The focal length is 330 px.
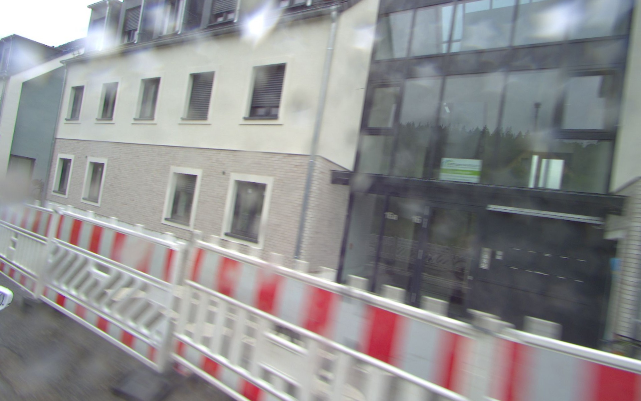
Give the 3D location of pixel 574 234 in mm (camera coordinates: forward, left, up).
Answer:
(6190, -4752, -441)

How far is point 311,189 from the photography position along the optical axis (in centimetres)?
716

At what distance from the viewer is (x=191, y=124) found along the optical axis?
9.41 metres

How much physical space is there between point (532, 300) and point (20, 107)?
24.8 meters

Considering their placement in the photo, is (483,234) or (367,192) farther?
(367,192)

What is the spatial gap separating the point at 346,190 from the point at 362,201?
1152 mm

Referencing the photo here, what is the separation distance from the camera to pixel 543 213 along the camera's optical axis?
6457mm

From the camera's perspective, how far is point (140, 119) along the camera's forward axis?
10.7 meters

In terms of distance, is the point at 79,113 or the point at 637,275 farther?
the point at 79,113

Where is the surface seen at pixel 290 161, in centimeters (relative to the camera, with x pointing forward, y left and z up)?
(750, 71, 104)

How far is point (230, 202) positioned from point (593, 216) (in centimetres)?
771

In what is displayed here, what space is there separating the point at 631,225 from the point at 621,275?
72 centimetres

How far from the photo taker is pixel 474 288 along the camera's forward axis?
22.8 feet

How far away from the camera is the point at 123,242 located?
9.76 m

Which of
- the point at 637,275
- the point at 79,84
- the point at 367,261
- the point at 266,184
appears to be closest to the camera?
the point at 637,275

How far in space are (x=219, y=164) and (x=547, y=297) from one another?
312 inches

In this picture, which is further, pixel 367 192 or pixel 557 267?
pixel 367 192

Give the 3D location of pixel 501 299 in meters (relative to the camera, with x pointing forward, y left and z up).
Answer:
(6.66, -3.64, -1.76)

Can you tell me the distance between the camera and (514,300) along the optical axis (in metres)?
6.58

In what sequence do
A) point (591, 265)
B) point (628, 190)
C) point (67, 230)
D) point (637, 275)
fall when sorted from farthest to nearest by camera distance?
point (591, 265) > point (628, 190) > point (637, 275) > point (67, 230)

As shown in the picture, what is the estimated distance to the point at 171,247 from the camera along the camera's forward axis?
9.36 m

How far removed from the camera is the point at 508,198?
267 inches

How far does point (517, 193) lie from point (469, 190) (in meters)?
0.78
